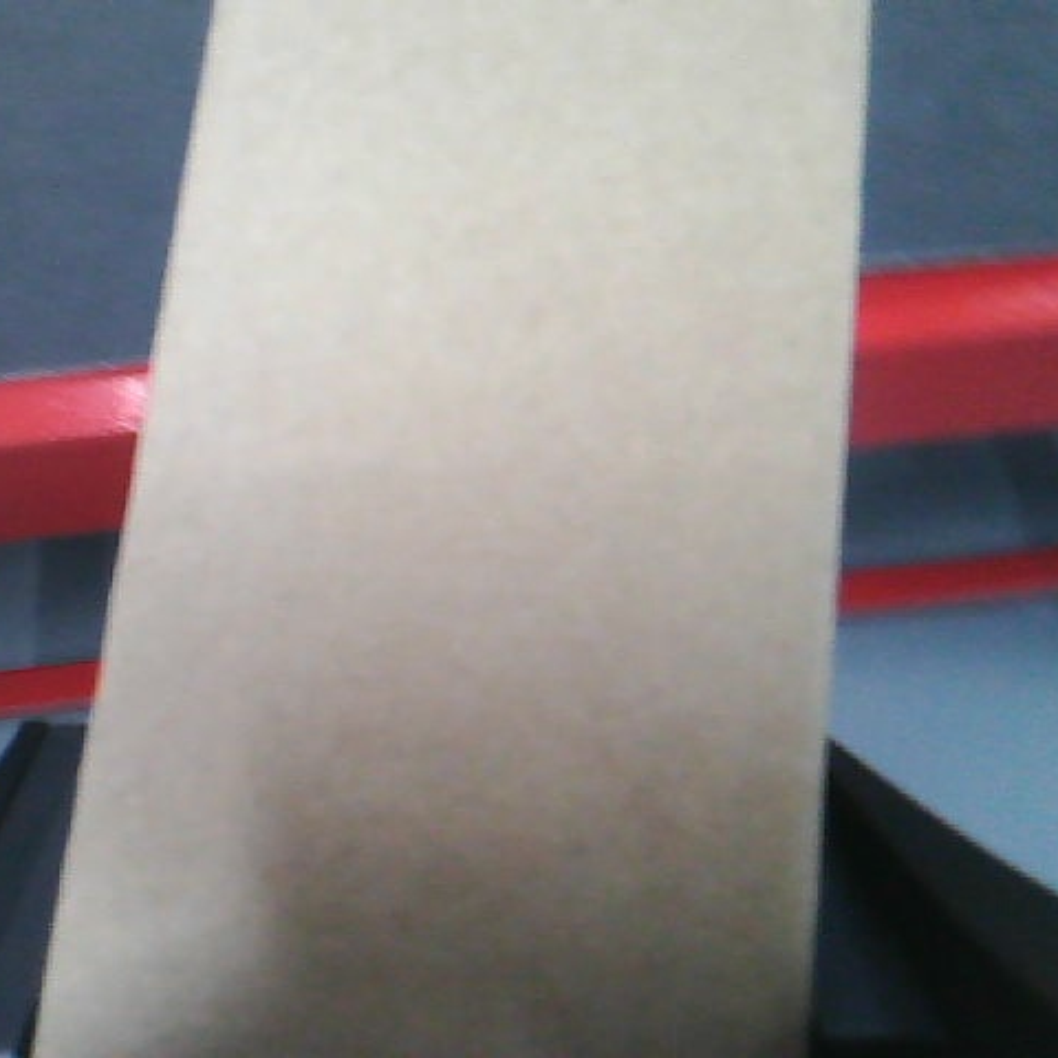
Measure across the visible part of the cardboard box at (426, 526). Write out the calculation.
True size ≈ 5.6 cm
Opposite edges: (129, 506), (839, 555)
Size in pixels = √((839 − 129)² + (555 − 506)²) = 712 px
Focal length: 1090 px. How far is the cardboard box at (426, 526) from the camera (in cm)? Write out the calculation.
Depth = focal length × true size ÷ size in pixels = 1090 × 5.6 ÷ 712 = 8.6 cm
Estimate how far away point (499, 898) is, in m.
0.08
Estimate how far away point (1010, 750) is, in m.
0.96
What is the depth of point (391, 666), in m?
0.08
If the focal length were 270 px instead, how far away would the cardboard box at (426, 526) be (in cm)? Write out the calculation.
Depth = focal length × true size ÷ size in pixels = 270 × 5.6 ÷ 712 = 2.1 cm
